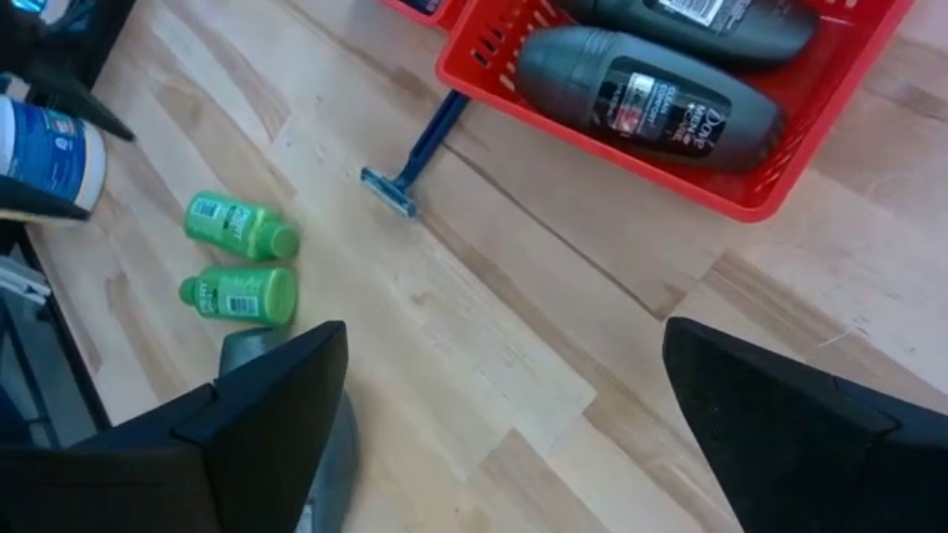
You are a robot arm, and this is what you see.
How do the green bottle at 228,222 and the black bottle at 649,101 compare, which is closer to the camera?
the black bottle
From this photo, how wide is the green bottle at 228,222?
1.4 inches
